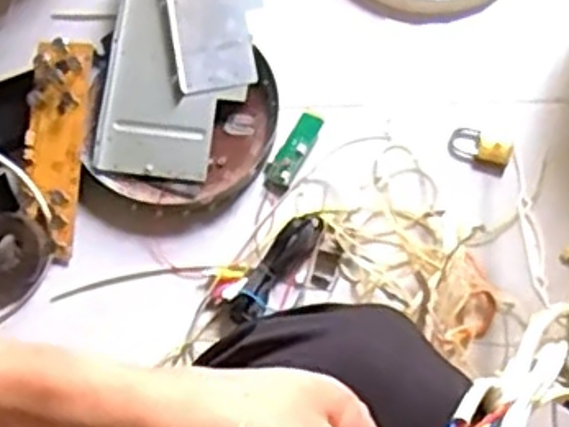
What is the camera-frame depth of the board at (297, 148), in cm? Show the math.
Opposite edges: (316, 114), (269, 190)
Physical size across the view ≈ 8.5 cm
Size in the image = √((316 - 269)² + (190 - 114)²) = 89 px
Focal length ≈ 930 px
Depth = focal length × physical size / size in the image = 930 × 8.5 / 89 = 88.8 cm
